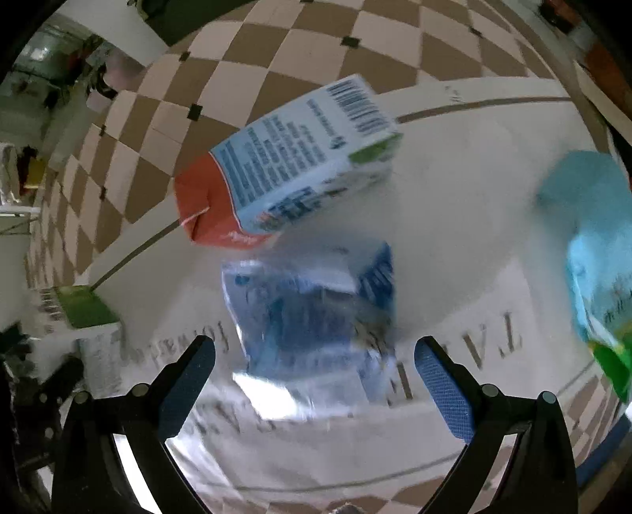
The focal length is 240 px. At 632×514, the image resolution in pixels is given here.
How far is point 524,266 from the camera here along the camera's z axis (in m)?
0.120

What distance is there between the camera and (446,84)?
0.120 meters

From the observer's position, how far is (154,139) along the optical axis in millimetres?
132

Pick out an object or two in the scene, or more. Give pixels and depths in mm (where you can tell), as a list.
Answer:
- barcode (359, 106): 99 mm
- pale lettered band (454, 221)
- crumpled blue-and-clear plastic wrapper (312, 316)
- whitish box (79, 316)

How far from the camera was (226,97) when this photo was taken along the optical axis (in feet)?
0.398

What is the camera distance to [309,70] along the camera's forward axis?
0.368ft

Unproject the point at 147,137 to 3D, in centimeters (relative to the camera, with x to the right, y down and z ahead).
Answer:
(-12.7, -9.8, 13.3)

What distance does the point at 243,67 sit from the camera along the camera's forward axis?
0.118m

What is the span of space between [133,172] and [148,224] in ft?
0.143

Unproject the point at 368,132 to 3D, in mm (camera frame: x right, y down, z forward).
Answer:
(25, -63, 100)

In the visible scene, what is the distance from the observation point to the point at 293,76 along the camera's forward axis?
0.375ft

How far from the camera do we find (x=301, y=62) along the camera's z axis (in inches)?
4.40
